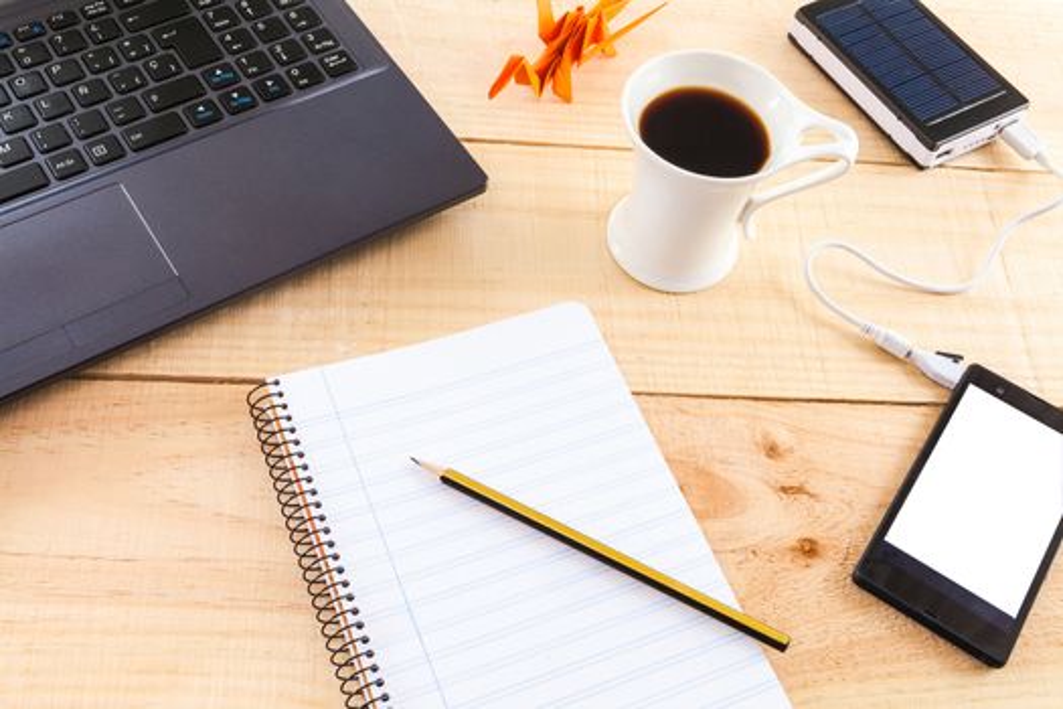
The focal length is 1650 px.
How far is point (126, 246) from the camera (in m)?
0.694
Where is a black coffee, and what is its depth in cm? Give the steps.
Location: (705, 132)
Edge pixels: (642, 114), (770, 150)
Apparent span = √((770 − 642)² + (150 − 114)²) = 133 px
True span ≈ 5.6 cm
Distance = focal length × true span ÷ apparent span = 1650 × 5.6 ÷ 133 = 69.5 cm
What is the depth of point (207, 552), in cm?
65.0
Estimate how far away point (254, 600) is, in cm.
64.1
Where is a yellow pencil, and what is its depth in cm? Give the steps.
Location: (610, 556)
Edge pixels: (412, 458), (788, 645)
Apparent span = √((788 − 412)² + (645 − 458)²) = 420 px
True span ≈ 16.4 cm
Distance = focal length × true span ÷ apparent span = 1650 × 16.4 ÷ 420 = 64.4 cm
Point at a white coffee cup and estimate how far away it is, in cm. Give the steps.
Location: (703, 205)
Edge pixels: (632, 276), (780, 84)
Apparent span = √((780 − 632)² + (276 − 84)²) = 242 px
True span ≈ 10.4 cm
Distance = focal length × true span ÷ apparent span = 1650 × 10.4 ÷ 242 = 70.9 cm
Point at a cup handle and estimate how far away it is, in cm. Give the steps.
Location: (804, 154)
Edge pixels: (742, 227), (847, 126)
Apparent span = √((847 − 742)² + (227 − 126)²) = 146 px
True span ≈ 6.0 cm
Distance = focal length × true span ÷ apparent span = 1650 × 6.0 ÷ 146 = 67.8 cm
